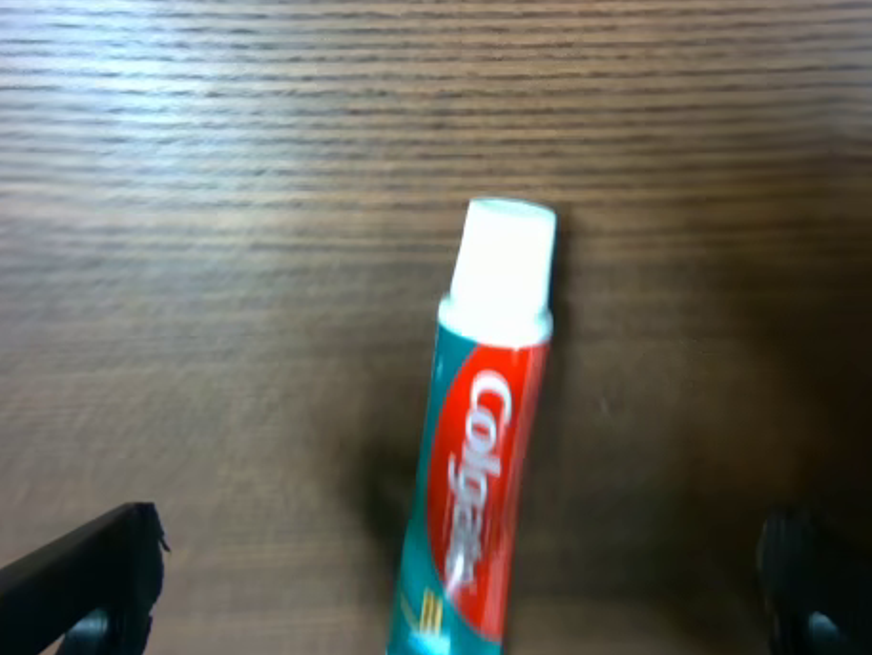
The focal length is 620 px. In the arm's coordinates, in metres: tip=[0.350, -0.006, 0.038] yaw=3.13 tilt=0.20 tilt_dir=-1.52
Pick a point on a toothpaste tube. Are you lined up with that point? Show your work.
Toothpaste tube: pixel (493, 335)
Spot straight below the gripper: (459, 461)
Offset right in the picture ≈ 0.006 m
Offset up in the picture ≈ 0.025 m
Picture right, in the arm's axes = (cos(yaw), sin(yaw)) = (cos(3.13), sin(3.13)) = (-1.000, 0.012)
Picture up, in the arm's axes = (-sin(yaw), cos(yaw)) = (-0.012, -1.000)
Move = offset right × picture right + offset up × picture up = 0.006 × (-1.000, 0.012) + 0.025 × (-0.012, -1.000) = (-0.006, -0.025) m
Target = tip + move = (0.350, -0.006) + (-0.006, -0.025) = (0.344, -0.031) m
Distance to move = √((-0.006)² + (-0.025)²) = 0.026 m
Lined up (within 0.02 m)? 0.026 ≥ 0.02, so no
